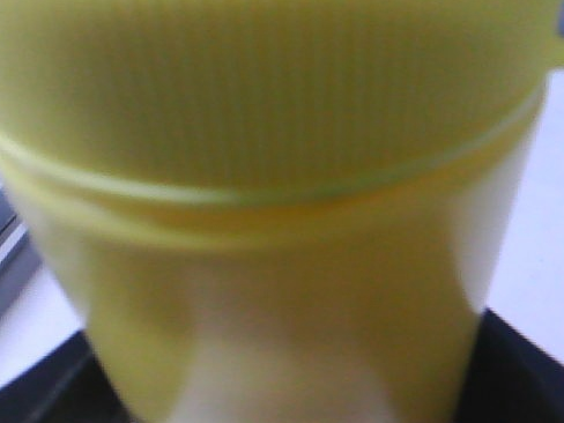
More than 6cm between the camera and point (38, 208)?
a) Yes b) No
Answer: a) Yes
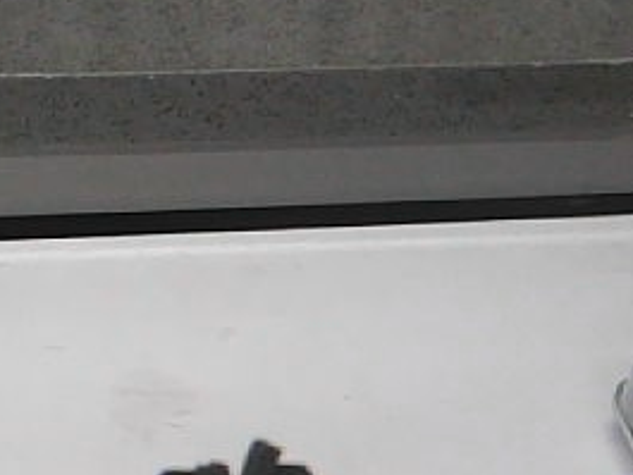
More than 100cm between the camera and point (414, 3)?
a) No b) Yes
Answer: a) No
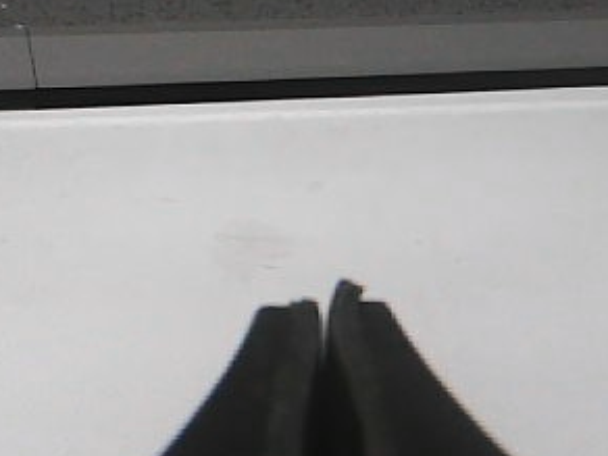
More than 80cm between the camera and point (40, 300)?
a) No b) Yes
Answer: a) No
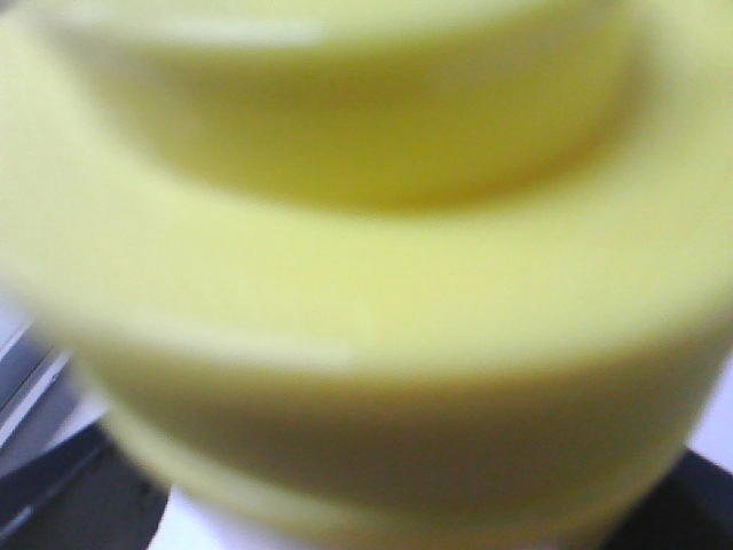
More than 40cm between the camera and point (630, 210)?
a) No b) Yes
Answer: a) No
